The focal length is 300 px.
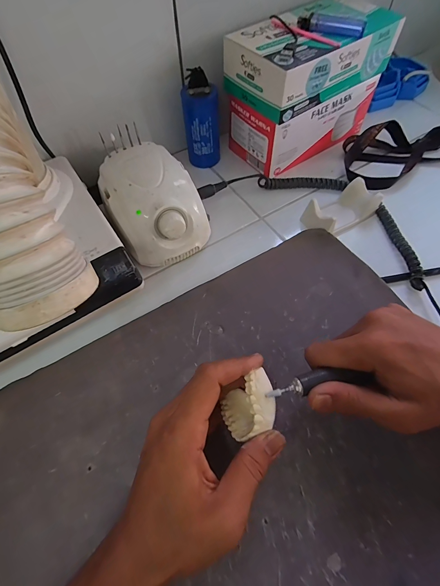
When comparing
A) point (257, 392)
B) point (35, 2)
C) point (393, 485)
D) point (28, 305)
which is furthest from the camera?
point (35, 2)

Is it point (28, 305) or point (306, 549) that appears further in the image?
point (306, 549)

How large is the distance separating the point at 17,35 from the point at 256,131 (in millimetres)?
288

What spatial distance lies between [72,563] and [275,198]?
44.8 centimetres

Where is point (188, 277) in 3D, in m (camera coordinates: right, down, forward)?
(-0.039, -0.019, 0.370)

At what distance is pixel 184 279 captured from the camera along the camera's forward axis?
0.369 meters

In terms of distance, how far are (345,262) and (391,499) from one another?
0.770ft

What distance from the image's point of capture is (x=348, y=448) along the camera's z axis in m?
0.268

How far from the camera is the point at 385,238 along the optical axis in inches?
15.12

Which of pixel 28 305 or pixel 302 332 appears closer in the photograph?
pixel 28 305

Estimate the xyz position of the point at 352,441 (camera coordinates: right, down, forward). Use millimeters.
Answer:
(118, 133, 270)

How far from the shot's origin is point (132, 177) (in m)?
0.338

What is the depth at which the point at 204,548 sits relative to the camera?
0.184m

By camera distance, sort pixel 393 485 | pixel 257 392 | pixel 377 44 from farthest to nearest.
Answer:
pixel 377 44
pixel 393 485
pixel 257 392

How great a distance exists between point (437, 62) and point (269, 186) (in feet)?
1.597

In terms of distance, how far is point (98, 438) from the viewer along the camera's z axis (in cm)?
27.7

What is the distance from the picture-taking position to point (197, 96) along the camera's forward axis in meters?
0.400

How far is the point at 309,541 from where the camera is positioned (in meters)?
0.237

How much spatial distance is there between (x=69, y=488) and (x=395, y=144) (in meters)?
0.613

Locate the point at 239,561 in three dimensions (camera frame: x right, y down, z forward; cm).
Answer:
(1.5, 20.7, 23.2)

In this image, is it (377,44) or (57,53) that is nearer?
(57,53)

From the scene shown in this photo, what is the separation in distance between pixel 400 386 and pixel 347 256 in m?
0.183

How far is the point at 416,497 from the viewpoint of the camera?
248 millimetres
